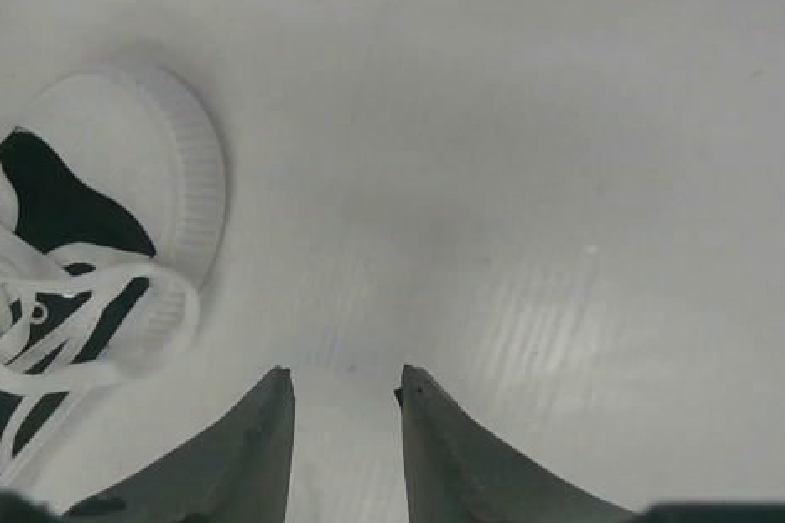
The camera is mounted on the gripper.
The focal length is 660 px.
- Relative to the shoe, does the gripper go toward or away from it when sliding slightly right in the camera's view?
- away from
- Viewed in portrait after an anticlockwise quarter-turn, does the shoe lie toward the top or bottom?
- bottom
